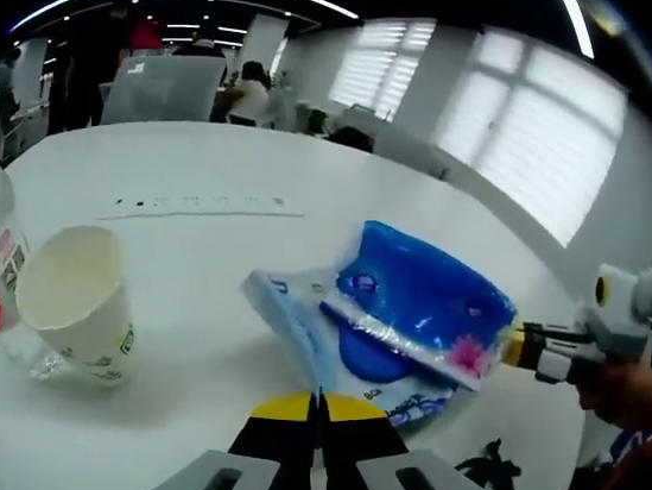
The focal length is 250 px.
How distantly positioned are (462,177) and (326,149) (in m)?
1.569

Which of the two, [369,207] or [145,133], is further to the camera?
[145,133]

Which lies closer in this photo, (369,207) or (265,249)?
(265,249)

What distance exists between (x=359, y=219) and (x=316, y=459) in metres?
0.316

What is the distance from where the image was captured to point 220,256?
0.799 ft

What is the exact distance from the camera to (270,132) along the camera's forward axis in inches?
27.60

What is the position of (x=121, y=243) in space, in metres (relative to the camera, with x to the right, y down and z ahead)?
(-0.232, -0.009, 0.216)

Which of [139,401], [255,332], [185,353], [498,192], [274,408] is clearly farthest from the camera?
[498,192]

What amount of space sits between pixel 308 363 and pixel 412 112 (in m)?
2.481

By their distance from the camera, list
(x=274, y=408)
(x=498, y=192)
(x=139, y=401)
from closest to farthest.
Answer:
(x=274, y=408)
(x=139, y=401)
(x=498, y=192)

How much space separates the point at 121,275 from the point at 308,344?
204 mm

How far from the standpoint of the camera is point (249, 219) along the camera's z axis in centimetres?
30.6

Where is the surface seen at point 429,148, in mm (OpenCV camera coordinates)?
(886, -863, 1952)

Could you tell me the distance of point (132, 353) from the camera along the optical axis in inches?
5.37

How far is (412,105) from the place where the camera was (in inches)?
80.04

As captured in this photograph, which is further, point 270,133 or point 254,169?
point 270,133

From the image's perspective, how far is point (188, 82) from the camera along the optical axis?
69.1cm

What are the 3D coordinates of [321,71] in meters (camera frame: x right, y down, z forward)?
(-0.089, -2.488, 2.988)

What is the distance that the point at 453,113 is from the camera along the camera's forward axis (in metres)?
1.725

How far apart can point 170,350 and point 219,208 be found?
20.2 cm

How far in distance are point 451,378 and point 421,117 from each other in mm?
2374

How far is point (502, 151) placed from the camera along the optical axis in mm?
1450

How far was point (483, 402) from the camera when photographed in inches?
6.75
